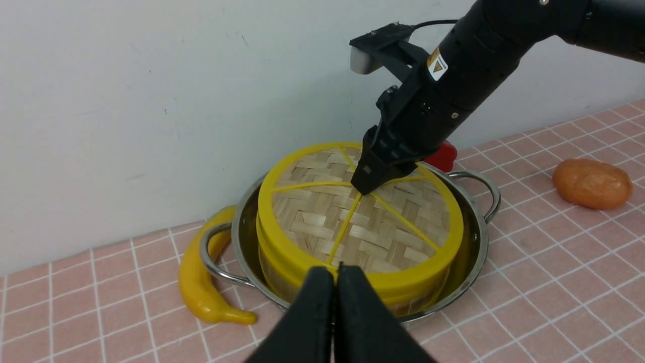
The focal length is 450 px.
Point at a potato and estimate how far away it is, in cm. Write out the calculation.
Pixel: (592, 182)
Edges: (586, 207), (598, 161)
Size in pixels = sqrt((598 - 586)^2 + (207 - 161)^2) = 48 px
Real size: about 6.3 cm
Depth = focal length * real size / size in pixels = 450 * 6.3 / 48 = 59.1 cm
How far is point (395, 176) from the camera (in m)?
0.42
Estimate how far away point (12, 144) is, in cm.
44.1
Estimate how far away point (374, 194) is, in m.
0.47
